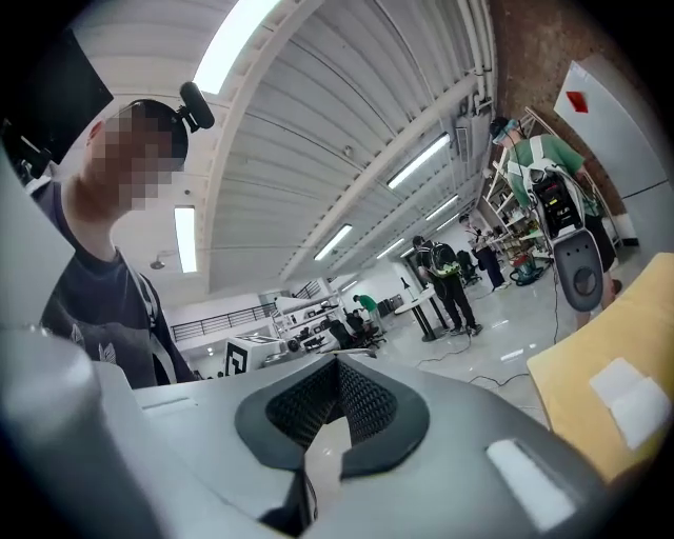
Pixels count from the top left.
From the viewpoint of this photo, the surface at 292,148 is 1.43 m away.
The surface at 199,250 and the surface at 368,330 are 3.88 m apart.
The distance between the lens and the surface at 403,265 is 4.83 m.
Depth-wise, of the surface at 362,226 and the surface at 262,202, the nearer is the surface at 262,202.
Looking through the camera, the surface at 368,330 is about 3.98 m away.
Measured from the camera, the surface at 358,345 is 3.66 m away.
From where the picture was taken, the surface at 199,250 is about 1.71 m away.
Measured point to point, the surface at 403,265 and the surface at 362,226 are 2.02 m apart.
